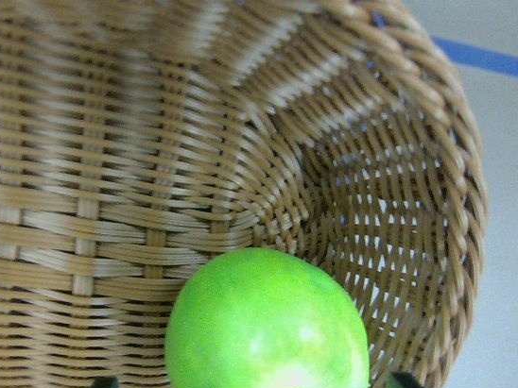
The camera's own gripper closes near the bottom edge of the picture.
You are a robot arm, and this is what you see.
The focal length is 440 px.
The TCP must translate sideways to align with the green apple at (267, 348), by 6 millimetres to the right.
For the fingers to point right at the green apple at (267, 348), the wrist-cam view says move up.
